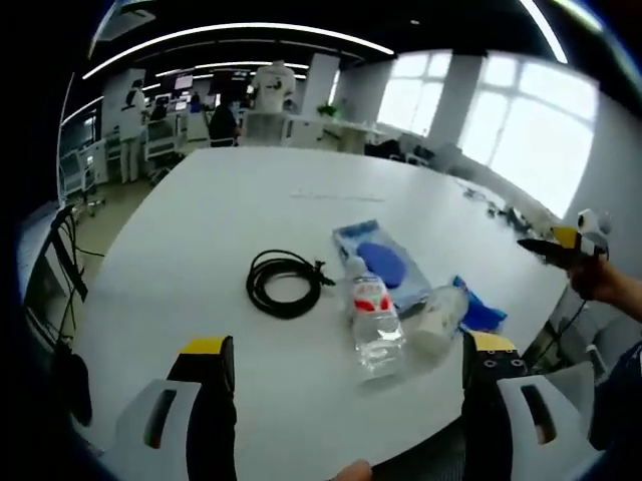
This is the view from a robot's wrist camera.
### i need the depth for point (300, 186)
I'd estimate 60.4 cm.

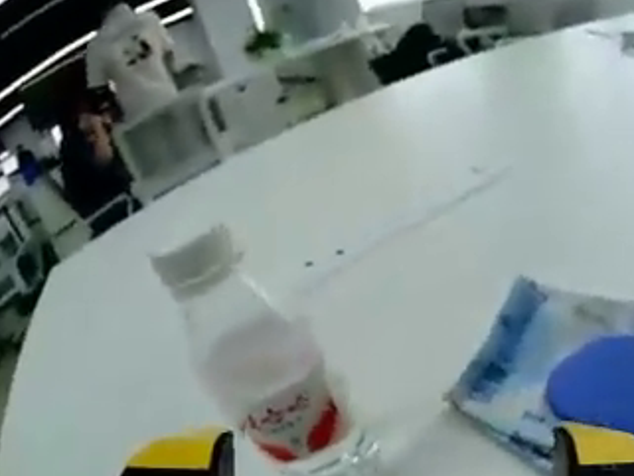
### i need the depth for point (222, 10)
I'd estimate 484.4 cm.

